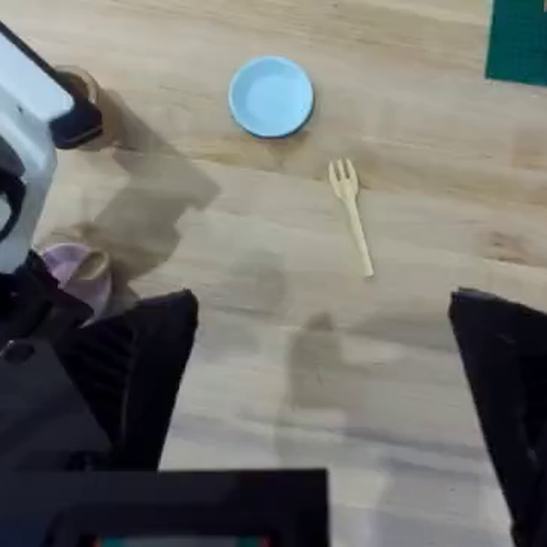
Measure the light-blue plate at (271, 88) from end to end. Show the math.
Real span ~ 7.8 cm
Edge pixels: (228, 97), (312, 97)
Span in pixels = 312 - 228 = 84 px
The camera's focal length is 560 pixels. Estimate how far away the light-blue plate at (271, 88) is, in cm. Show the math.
Distance from the camera = focal length * real span / span in pixels = 560 * 7.8 / 84 = 52.0 cm
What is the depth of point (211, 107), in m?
0.531
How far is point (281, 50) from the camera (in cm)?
53.9
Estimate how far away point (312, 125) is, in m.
0.529
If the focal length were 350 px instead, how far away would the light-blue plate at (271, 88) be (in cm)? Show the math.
Distance from the camera = focal length * real span / span in pixels = 350 * 7.8 / 84 = 32.5 cm
